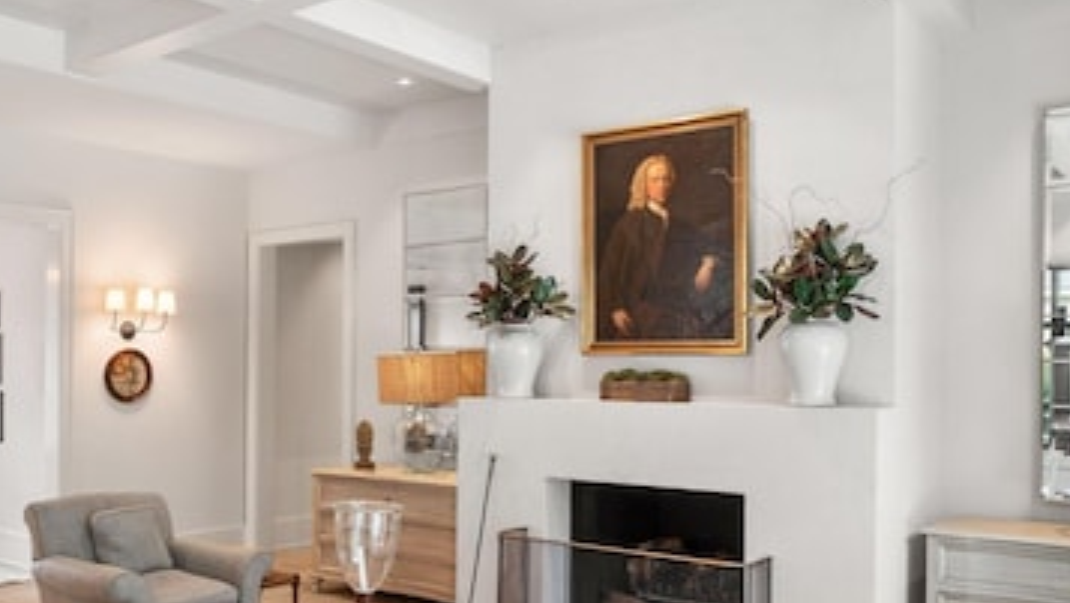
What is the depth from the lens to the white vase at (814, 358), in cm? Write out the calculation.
Opposite edges: (814, 320), (814, 406)
Real size parallel to the image plane ≈ 32.7 cm
Apparent size = 406 − 320 = 86 px
Focal length ≈ 1070 px
Distance = focal length × real size / apparent size = 1070 × 32.7 / 86 = 406.8 cm
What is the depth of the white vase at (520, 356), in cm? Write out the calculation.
Opposite edges: (516, 323), (516, 399)
Real size parallel to the image plane ≈ 35.5 cm
Apparent size = 399 − 323 = 76 px
Distance = focal length × real size / apparent size = 1070 × 35.5 / 76 = 499.8 cm
